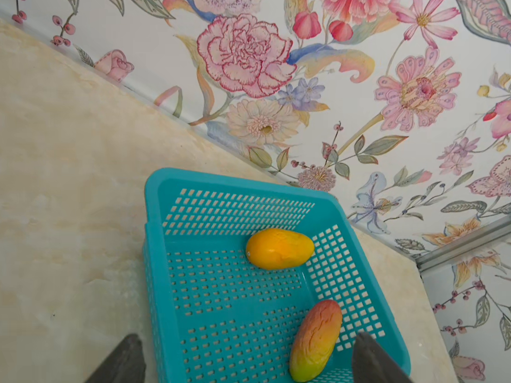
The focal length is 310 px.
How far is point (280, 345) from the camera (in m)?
0.428
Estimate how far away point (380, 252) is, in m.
0.761
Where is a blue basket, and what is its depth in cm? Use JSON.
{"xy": [227, 309], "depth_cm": 40.7}
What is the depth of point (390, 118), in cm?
57.9
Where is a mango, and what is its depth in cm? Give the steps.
Location: (320, 329)
Endpoints: (296, 334), (333, 348)
Apparent size = √((333 - 296)² + (348 - 334)²) = 40 px
True size ≈ 5.2 cm
Depth = focal length · true size / apparent size = 310 · 5.2 / 40 = 40.3 cm
